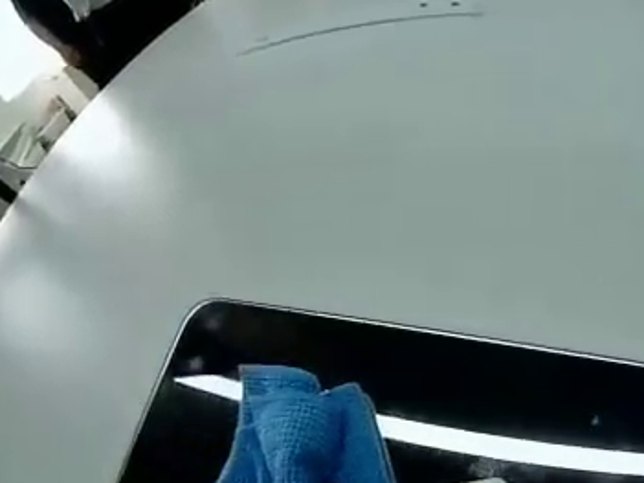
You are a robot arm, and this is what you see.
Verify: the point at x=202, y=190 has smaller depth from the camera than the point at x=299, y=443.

no

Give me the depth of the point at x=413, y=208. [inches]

7.3 inches

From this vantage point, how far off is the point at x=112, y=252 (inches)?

10.4 inches

